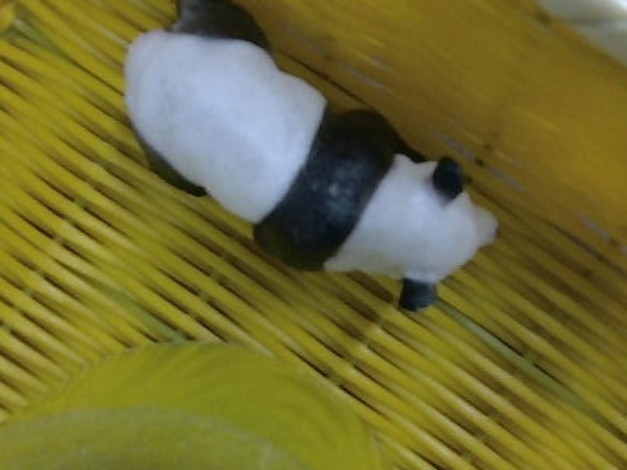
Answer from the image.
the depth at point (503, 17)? about 4.6 in
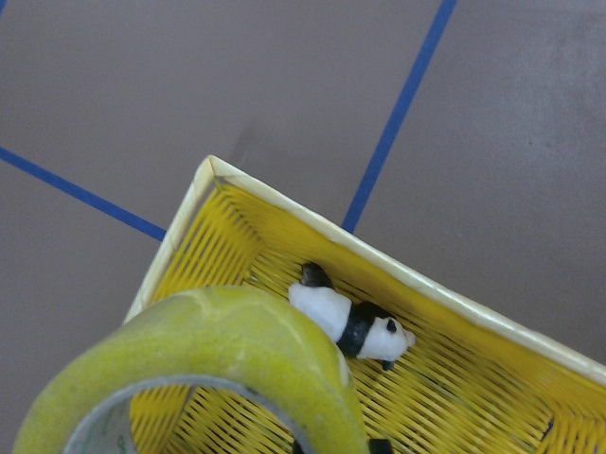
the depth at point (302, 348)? about 4.3 in
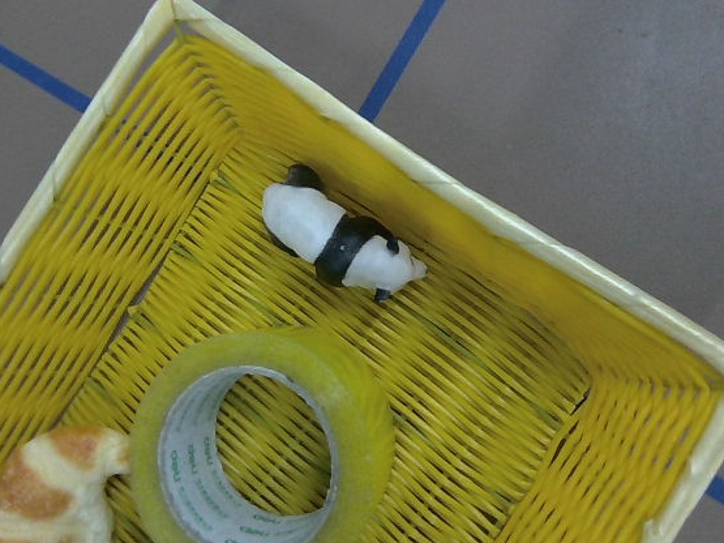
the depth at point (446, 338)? about 11.6 in
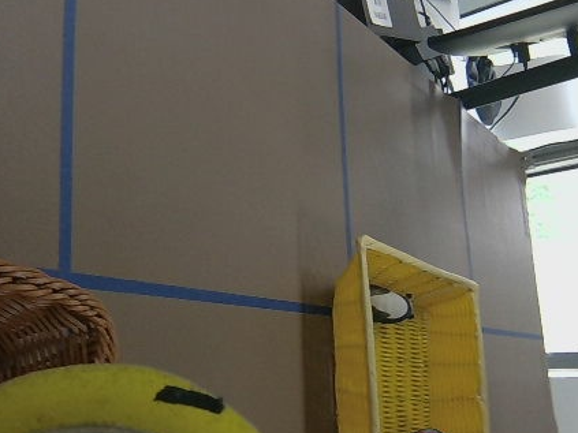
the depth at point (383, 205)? about 33.2 in
